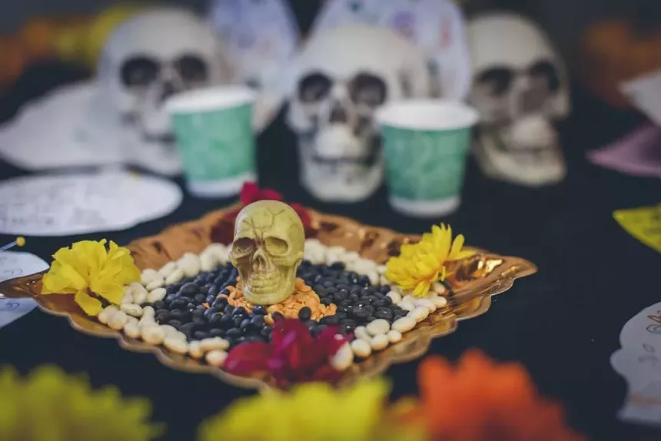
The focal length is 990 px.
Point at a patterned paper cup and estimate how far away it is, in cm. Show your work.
Location: (425, 154)
Endpoints: (423, 215), (428, 100)
Size in the image = √((428 - 423)² + (215 - 100)²) = 115 px
True size ≈ 9.0 cm
Distance from the camera = focal length · true size / size in the image = 990 · 9.0 / 115 = 77.5 cm
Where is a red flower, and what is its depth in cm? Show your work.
Location: (289, 355)
Endpoints: (226, 359), (346, 341)
Size in the image = √((346 - 226)² + (359 - 341)²) = 121 px
True size ≈ 6.7 cm
Distance from the camera = focal length · true size / size in the image = 990 · 6.7 / 121 = 54.8 cm
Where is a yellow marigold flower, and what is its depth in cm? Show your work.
Location: (91, 273)
Endpoints: (43, 279), (137, 269)
Size in the image = √((137 - 43)² + (279 - 269)²) = 95 px
True size ≈ 5.9 cm
Distance from the camera = focal length · true size / size in the image = 990 · 5.9 / 95 = 61.5 cm
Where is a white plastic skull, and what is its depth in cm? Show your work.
Location: (349, 106)
Endpoints: (320, 198), (373, 28)
Size in the image = √((373 - 320)² + (198 - 28)²) = 178 px
True size ≈ 14.8 cm
Distance from the camera = focal length · true size / size in the image = 990 · 14.8 / 178 = 82.3 cm
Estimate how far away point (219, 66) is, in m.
0.90
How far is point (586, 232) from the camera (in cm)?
74.3
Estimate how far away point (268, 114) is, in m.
0.91
